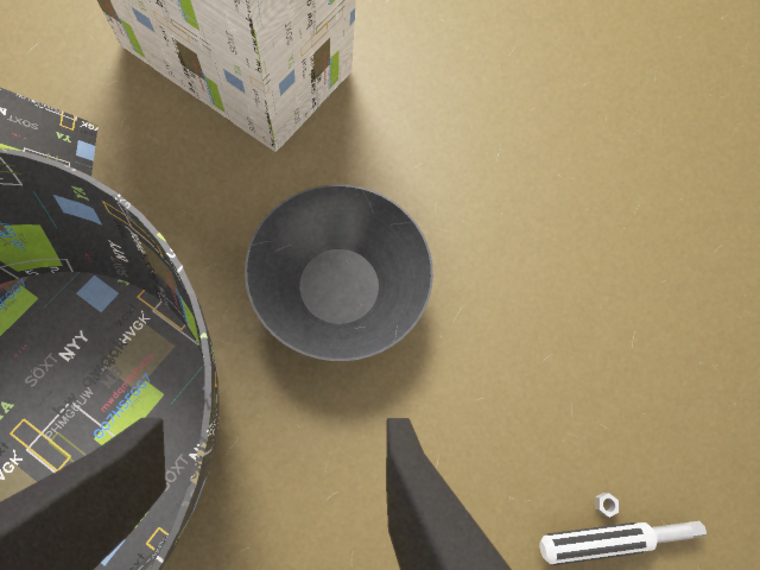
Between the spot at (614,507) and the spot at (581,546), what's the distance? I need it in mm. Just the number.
39
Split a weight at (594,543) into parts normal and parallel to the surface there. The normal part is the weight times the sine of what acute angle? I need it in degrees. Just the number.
81
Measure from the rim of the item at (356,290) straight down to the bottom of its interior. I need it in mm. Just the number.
38
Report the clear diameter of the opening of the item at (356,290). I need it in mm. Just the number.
120
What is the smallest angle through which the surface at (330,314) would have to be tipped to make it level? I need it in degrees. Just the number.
0
